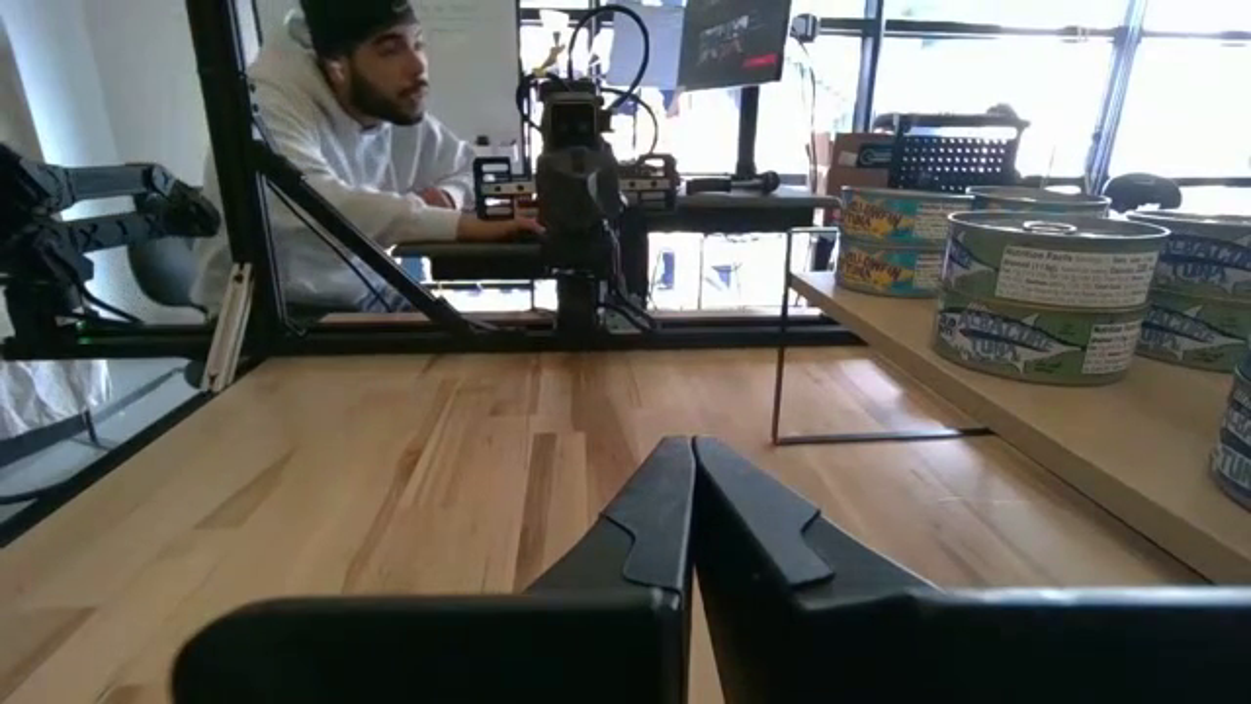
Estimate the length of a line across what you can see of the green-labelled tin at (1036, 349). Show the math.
Physical size ≈ 3.2 cm
Endpoints: (1033, 382), (1040, 308)
Size in the image = √((1040 − 1033)² + (382 − 308)²) = 74 px
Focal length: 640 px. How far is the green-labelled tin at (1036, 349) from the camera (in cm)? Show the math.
Depth = focal length × physical size / size in the image = 640 × 3.2 / 74 = 27.7 cm
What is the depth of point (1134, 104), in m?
3.237
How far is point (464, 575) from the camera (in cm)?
37.1
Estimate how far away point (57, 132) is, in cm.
206.7
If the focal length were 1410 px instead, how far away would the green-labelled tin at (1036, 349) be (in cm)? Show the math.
Depth = focal length × physical size / size in the image = 1410 × 3.2 / 74 = 61.0 cm
